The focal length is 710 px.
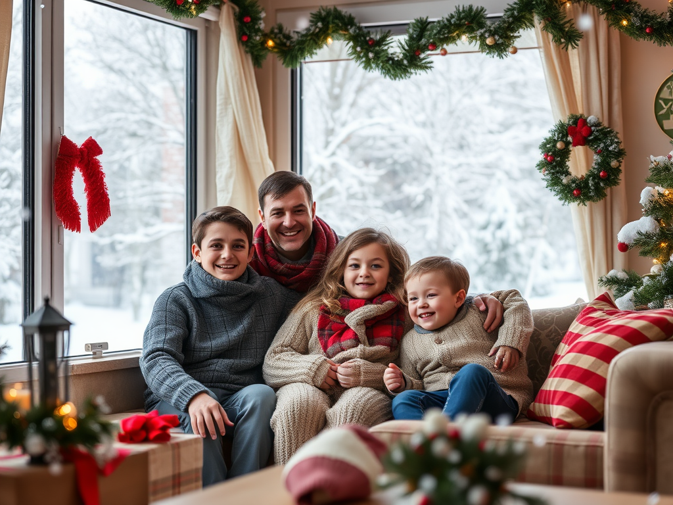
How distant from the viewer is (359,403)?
2289 millimetres

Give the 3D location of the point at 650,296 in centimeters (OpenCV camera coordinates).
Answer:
(116, 16, 263)

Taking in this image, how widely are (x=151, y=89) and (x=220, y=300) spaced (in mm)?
1193

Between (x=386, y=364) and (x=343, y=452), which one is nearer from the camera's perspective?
(x=343, y=452)

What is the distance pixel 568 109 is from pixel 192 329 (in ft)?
6.22

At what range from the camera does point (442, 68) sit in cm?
355

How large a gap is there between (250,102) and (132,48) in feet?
1.99

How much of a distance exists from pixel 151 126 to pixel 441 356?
68.6 inches

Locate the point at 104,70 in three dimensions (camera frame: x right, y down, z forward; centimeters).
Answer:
(-97, -76, 297)

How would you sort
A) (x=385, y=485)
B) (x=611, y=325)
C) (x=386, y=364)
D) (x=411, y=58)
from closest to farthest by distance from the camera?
1. (x=385, y=485)
2. (x=611, y=325)
3. (x=386, y=364)
4. (x=411, y=58)

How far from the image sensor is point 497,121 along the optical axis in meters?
3.54

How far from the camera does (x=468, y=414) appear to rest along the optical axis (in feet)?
6.63

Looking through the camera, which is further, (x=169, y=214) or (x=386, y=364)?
(x=169, y=214)

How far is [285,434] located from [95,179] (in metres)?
1.26

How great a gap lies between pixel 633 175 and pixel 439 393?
154 cm

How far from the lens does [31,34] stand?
2646mm

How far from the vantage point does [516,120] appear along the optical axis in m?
3.49

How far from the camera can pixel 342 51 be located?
3600mm

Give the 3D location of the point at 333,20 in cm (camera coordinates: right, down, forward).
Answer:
(-1, -109, 335)

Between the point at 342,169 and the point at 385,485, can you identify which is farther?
the point at 342,169

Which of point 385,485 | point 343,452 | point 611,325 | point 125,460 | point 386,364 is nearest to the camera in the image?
point 385,485

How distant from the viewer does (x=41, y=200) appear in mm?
2650

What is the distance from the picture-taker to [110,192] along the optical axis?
3.00 metres
